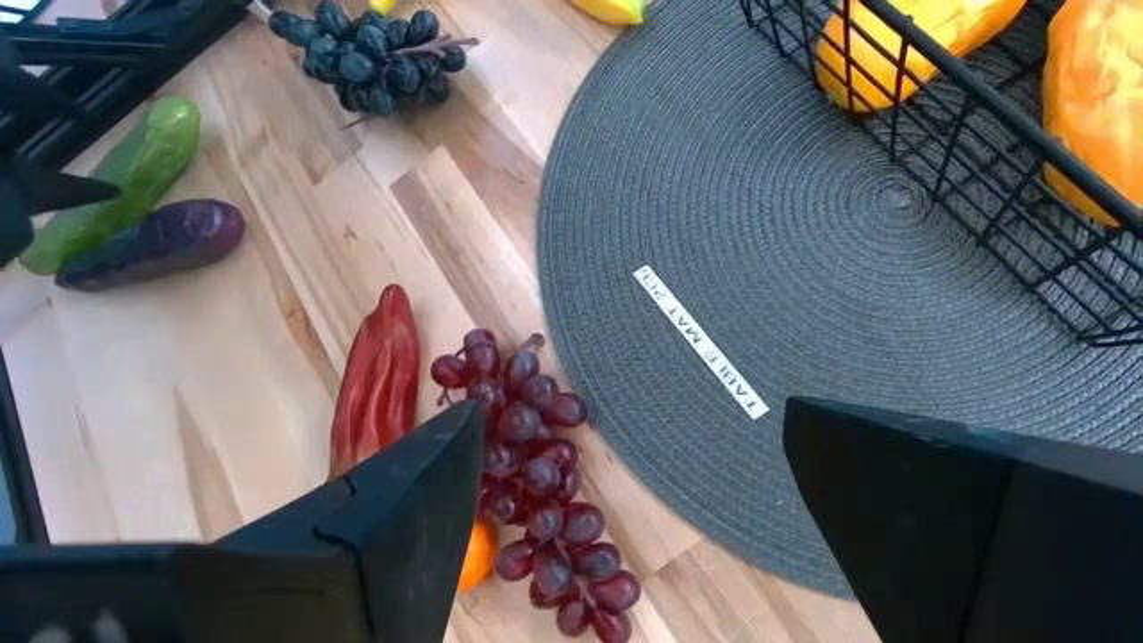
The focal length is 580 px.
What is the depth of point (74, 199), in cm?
32.6
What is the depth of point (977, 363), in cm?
26.2
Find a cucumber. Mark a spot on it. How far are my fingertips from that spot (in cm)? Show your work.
Where the fingertips would meet: pixel (641, 423), depth ≈ 10.9 cm
Cucumber: pixel (149, 158), depth ≈ 39.7 cm
Ahead = object depth − fingertip depth = 39.7 − 10.9 = 28.8 cm
Right of the fingertips ≈ -31.3 cm
Down from the fingertips ≈ -13.4 cm
Total distance = √(ahead² + right² + down²) = √(28.8² + (-31.3)² + (-13.4)²) = 44.6 cm
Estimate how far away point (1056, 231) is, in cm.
26.5
